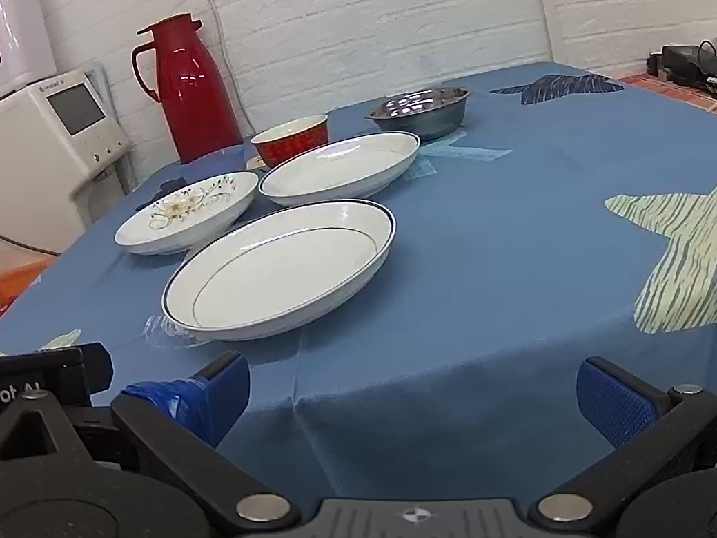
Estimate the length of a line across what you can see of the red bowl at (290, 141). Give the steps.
True span ≈ 9.6 cm
Edges: (258, 153), (326, 123)
Span in pixels = √((326 - 258)² + (153 - 123)²) = 74 px
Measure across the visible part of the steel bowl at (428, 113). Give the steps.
True span ≈ 11.1 cm
Edges: (378, 124), (465, 107)
Span in pixels = √((465 - 378)² + (124 - 107)²) = 89 px
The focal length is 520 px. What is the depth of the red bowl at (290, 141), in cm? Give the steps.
Depth = focal length · true span / span in pixels = 520 · 9.6 / 74 = 67.5 cm
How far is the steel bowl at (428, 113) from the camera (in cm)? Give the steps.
Depth = focal length · true span / span in pixels = 520 · 11.1 / 89 = 64.9 cm
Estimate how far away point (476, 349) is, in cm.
26.7
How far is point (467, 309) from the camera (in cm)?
30.3
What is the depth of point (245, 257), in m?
0.415
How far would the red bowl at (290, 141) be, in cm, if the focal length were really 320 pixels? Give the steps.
Depth = focal length · true span / span in pixels = 320 · 9.6 / 74 = 41.5 cm
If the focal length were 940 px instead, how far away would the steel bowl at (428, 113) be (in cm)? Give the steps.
Depth = focal length · true span / span in pixels = 940 · 11.1 / 89 = 117.2 cm
